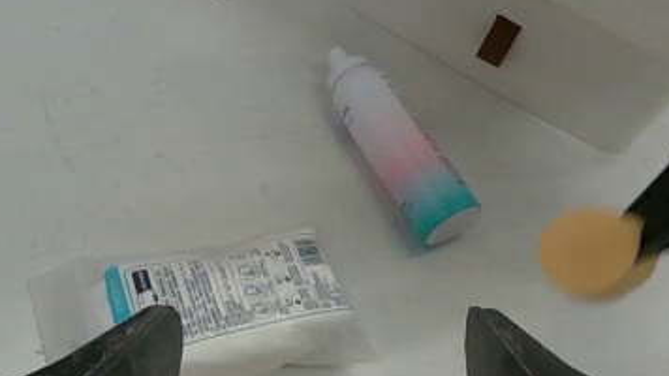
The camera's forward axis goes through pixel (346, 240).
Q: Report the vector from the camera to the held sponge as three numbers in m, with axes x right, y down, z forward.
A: [0.096, 0.006, 0.288]
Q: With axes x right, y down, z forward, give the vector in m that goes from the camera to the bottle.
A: [0.034, -0.058, 0.475]
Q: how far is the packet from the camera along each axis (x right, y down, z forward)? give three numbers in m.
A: [-0.067, 0.030, 0.373]
